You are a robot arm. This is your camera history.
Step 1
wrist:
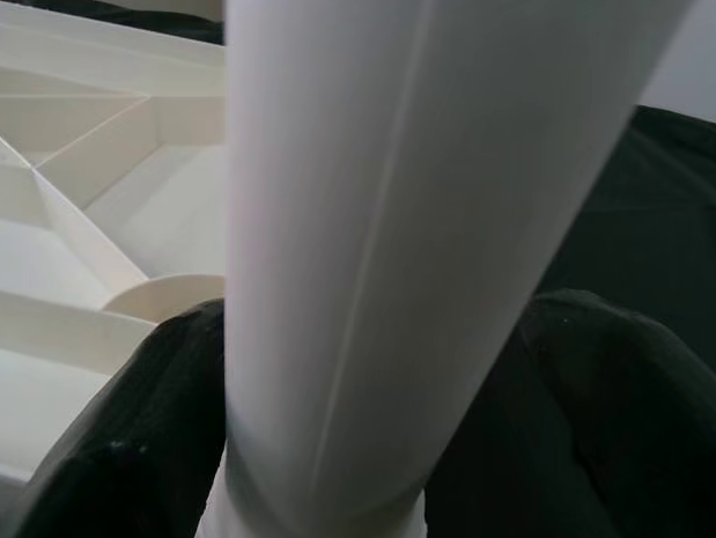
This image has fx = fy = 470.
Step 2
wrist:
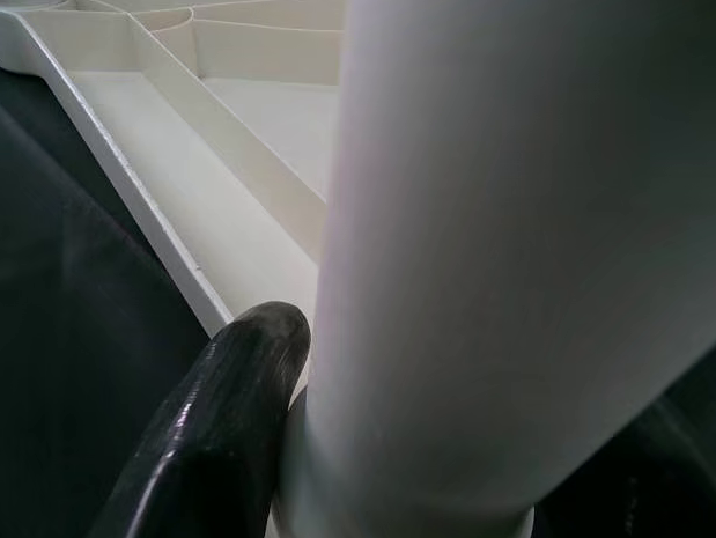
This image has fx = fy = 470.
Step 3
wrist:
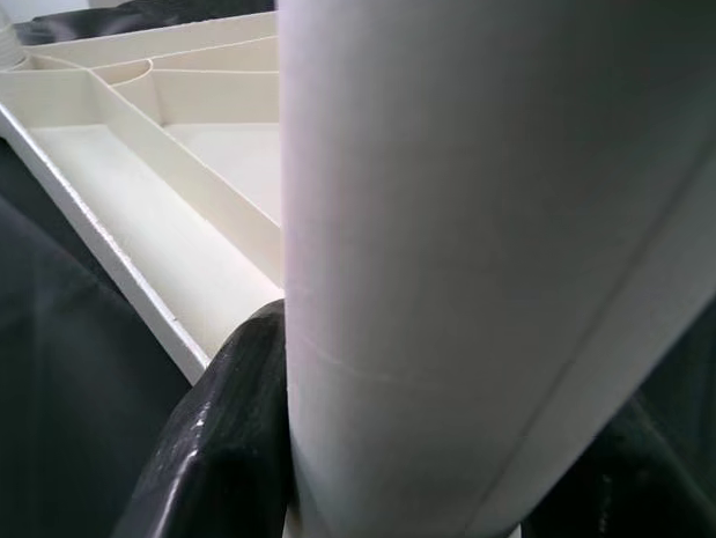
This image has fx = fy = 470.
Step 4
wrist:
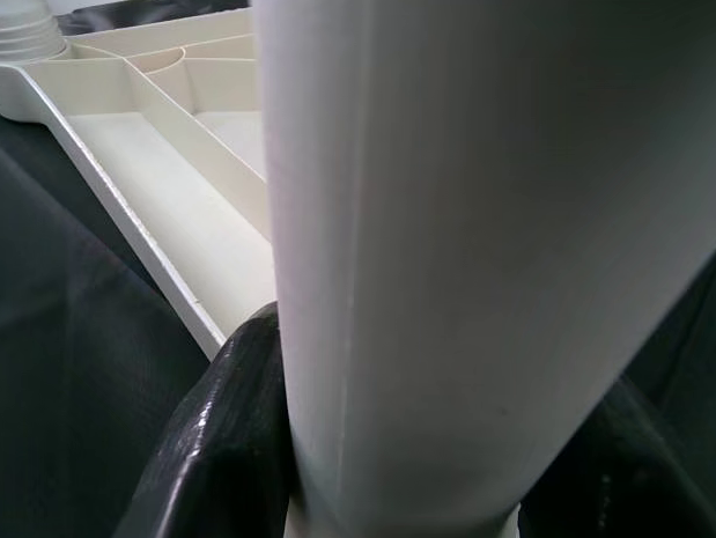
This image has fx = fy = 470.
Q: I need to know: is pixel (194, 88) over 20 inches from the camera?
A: no
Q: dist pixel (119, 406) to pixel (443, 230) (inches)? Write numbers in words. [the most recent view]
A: six inches
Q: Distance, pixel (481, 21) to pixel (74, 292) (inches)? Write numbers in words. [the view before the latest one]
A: eight inches
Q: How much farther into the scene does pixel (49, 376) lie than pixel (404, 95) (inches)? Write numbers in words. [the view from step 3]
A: five inches
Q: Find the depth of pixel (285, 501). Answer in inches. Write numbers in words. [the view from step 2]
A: three inches
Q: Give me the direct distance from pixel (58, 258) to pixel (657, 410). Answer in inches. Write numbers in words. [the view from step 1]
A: eight inches
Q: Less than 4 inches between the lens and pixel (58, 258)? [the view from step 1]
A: no
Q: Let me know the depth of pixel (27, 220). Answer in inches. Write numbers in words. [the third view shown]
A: eight inches
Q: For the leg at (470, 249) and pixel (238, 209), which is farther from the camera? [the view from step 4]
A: pixel (238, 209)
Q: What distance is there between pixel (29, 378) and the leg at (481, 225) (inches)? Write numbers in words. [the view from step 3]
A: seven inches
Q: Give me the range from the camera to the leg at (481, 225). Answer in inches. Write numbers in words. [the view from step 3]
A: two inches
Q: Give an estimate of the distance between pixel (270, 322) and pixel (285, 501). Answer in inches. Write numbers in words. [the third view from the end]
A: one inch
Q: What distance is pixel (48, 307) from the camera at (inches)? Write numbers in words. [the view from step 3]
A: seven inches
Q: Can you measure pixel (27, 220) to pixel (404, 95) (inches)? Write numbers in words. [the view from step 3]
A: nine inches
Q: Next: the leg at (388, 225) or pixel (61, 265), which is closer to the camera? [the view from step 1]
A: the leg at (388, 225)
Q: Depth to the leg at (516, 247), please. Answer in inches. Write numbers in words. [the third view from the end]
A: two inches
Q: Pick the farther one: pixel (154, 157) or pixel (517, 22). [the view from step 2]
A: pixel (154, 157)
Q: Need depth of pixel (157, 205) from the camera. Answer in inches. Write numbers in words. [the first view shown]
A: nine inches
